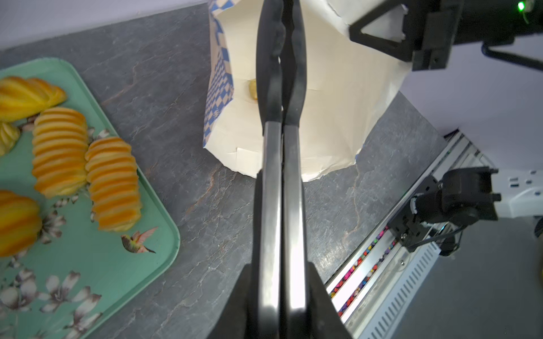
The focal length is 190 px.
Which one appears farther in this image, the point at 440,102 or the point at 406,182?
the point at 440,102

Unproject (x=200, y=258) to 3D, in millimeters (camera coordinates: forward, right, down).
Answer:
(320, -125, 144)

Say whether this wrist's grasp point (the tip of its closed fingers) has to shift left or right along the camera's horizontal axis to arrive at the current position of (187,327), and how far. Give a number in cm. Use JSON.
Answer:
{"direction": "left", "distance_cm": 13.1}

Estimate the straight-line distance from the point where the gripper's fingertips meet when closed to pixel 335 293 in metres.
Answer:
0.325

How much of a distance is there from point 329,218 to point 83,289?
1.345 feet

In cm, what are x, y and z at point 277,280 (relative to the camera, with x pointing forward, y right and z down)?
(6.5, 0.1, 3.6)

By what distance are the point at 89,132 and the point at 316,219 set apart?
0.455 m

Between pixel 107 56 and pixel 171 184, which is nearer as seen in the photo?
pixel 171 184

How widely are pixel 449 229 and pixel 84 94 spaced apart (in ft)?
2.679

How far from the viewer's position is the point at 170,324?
283 millimetres

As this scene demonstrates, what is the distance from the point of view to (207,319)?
0.964 ft

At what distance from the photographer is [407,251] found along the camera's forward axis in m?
0.406

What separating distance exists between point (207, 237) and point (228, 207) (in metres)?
0.060

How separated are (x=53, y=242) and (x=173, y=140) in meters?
0.223

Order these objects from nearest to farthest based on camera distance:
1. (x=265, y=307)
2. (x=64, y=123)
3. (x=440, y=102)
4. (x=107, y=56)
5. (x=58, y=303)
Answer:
1. (x=265, y=307)
2. (x=58, y=303)
3. (x=64, y=123)
4. (x=107, y=56)
5. (x=440, y=102)

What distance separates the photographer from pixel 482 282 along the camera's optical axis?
1.364ft

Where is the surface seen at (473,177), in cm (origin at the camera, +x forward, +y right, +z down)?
(32.7, 34.0, 1.6)

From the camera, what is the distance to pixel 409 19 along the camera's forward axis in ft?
0.607

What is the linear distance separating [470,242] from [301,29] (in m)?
0.610

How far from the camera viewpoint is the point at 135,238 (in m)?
0.307

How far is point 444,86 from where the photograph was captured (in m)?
0.542

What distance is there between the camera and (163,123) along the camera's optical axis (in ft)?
1.274

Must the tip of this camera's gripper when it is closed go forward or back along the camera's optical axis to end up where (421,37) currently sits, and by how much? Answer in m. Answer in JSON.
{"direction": "forward", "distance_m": 0.091}

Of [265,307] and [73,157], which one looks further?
[73,157]

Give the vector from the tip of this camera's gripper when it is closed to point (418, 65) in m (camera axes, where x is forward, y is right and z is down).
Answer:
(0.092, 0.140, -0.144)

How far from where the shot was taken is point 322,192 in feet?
1.347

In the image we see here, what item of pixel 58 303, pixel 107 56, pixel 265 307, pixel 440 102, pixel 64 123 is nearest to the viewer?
pixel 265 307
